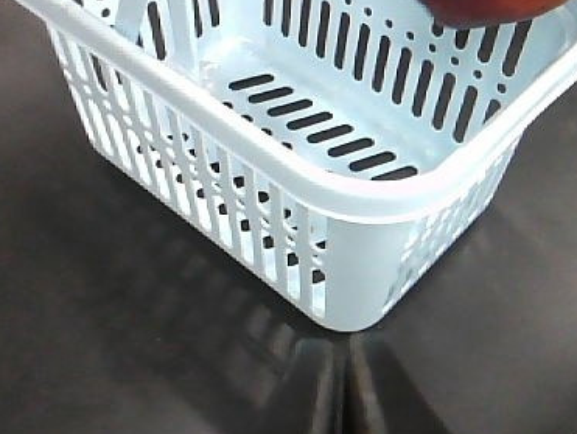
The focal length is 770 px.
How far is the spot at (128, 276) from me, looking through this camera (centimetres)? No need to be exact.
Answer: 43 cm
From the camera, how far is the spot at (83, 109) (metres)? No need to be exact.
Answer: 0.43 m
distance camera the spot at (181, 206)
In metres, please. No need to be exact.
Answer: 0.43 m
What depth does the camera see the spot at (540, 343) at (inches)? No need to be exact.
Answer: 16 in
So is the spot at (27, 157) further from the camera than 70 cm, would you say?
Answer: Nope
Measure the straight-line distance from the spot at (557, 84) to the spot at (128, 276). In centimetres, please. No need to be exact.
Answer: 25 cm
